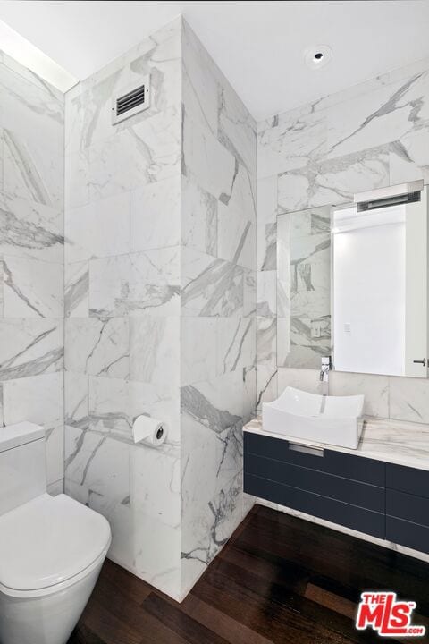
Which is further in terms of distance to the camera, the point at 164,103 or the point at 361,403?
the point at 361,403

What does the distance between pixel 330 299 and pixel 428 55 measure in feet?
4.40

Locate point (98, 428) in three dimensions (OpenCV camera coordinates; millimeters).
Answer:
(-630, 581, 1685)

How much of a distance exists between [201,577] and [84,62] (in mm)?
2703

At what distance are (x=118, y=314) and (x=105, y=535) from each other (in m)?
0.97

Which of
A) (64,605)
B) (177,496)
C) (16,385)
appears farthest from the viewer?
(16,385)

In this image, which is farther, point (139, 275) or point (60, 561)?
point (139, 275)

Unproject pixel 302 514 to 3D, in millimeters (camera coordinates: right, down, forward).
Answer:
(564, 1234, 1984)

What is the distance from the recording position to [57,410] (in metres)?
1.82

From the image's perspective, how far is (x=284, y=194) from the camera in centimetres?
204

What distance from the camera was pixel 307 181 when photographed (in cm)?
196

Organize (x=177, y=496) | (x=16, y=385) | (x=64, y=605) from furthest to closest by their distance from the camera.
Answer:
1. (x=16, y=385)
2. (x=177, y=496)
3. (x=64, y=605)

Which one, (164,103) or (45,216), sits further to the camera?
(45,216)

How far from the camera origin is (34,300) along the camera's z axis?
1716 millimetres

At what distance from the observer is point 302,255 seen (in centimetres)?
199

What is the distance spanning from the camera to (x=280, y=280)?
205 cm

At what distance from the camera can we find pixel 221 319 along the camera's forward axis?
5.61ft

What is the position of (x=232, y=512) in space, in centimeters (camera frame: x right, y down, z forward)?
(11, 114, 185)

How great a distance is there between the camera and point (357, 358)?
5.98 feet

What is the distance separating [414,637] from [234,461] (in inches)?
40.3

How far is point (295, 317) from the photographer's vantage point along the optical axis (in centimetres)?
201

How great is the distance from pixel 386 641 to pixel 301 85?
8.96 ft

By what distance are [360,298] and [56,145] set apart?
2.00 metres
